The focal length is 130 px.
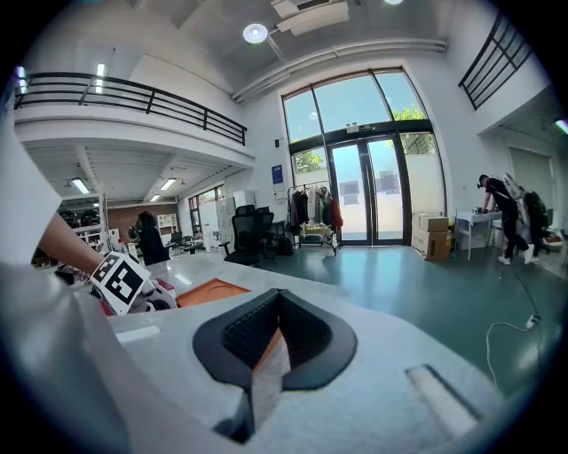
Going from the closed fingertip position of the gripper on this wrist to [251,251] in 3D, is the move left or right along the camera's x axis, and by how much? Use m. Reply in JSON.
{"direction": "left", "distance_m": 0.433}

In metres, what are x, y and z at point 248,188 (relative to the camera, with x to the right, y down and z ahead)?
(-0.976, -1.037, 3.738)

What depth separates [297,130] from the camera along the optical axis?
10.153ft

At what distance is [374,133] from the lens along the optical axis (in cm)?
224.1

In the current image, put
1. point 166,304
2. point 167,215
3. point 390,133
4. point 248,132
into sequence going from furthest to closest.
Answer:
point 167,215 > point 248,132 > point 390,133 > point 166,304

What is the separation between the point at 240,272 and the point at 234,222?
1595 millimetres

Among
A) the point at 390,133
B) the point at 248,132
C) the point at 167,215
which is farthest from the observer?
the point at 167,215

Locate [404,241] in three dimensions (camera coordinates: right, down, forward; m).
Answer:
(2.613, 0.372, 2.266)

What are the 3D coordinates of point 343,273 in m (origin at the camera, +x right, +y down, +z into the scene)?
(0.922, 0.735, 1.824)

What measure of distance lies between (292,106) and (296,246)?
3.854 m

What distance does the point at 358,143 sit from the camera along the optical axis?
2494 millimetres

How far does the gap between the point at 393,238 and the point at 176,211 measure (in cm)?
787.4

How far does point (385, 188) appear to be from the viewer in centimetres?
237.6

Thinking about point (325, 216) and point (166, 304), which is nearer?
point (166, 304)

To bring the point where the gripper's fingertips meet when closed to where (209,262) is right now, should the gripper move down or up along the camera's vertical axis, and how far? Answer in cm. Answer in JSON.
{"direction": "down", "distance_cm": 18.7}

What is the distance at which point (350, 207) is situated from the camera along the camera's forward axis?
2.816 m

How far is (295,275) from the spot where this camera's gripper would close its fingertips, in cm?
202.5

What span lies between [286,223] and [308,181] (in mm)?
1188

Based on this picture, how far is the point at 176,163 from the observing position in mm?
2719

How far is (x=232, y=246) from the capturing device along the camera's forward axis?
3743mm

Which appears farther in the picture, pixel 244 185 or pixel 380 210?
pixel 244 185

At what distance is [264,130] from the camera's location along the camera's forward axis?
3252 mm

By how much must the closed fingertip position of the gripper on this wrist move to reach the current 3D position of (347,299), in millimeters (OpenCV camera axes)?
(194, 161, 224)

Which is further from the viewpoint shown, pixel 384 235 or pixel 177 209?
pixel 177 209

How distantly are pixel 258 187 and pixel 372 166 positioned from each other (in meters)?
2.818

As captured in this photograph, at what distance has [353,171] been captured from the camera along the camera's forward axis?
267.0 cm

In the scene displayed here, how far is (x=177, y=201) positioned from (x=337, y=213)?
6.622 metres
